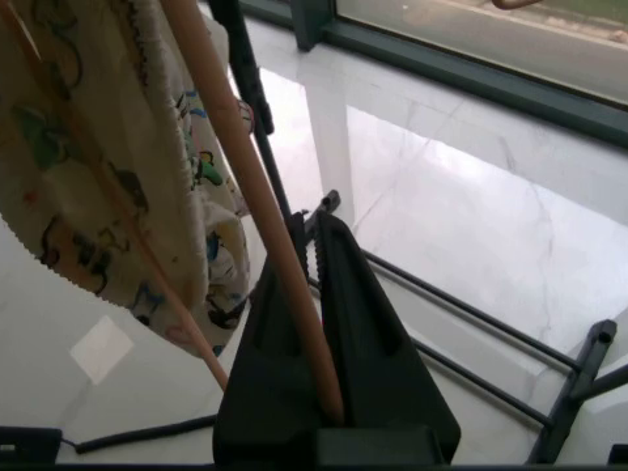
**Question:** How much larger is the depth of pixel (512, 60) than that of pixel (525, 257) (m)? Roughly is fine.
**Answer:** 0.2

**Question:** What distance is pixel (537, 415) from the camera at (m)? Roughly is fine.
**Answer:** 0.9

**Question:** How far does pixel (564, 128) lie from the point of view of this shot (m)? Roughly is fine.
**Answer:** 1.3

